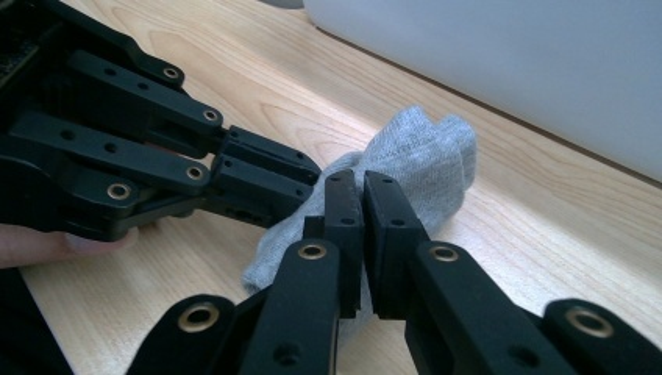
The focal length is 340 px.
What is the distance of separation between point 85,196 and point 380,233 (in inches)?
3.00

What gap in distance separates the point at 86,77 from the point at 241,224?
7.9 cm

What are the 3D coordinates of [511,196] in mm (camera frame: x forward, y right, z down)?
(149, 80, 4)

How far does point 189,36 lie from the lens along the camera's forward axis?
0.793ft

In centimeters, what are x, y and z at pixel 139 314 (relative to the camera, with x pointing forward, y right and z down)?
(13.6, -7.7, 5.2)

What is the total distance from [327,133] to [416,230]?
0.117 meters

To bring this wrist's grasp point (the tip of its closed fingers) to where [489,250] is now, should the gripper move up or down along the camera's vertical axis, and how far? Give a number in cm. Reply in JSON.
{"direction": "down", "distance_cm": 1.9}

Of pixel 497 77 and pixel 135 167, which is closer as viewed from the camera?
pixel 135 167

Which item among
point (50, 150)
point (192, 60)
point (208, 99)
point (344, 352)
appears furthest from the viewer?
point (192, 60)

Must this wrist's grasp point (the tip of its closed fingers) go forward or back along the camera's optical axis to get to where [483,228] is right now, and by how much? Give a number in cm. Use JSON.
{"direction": "forward", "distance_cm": 3.0}

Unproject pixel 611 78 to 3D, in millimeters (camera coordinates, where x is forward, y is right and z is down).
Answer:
(126, 105, -41)

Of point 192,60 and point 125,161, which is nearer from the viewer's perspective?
point 125,161

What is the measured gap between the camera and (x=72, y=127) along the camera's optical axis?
3.68 inches

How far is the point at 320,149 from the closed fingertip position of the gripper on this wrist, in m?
0.068

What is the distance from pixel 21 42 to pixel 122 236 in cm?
6.1

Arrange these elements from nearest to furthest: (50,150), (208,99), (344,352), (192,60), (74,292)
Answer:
(50,150) → (344,352) → (74,292) → (208,99) → (192,60)

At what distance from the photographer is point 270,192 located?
4.70 inches

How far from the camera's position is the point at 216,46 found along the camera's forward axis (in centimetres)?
23.2

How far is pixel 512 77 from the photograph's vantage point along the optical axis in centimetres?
15.3

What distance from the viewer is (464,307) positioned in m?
0.054

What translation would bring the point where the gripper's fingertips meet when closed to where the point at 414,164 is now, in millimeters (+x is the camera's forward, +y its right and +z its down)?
(-19, 14, -13)

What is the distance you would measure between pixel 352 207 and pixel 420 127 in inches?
1.25

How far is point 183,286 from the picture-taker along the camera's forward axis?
141 mm

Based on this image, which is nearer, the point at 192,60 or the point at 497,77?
the point at 497,77

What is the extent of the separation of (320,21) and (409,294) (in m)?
0.198

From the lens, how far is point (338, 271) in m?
0.063

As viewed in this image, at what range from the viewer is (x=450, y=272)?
2.45 inches
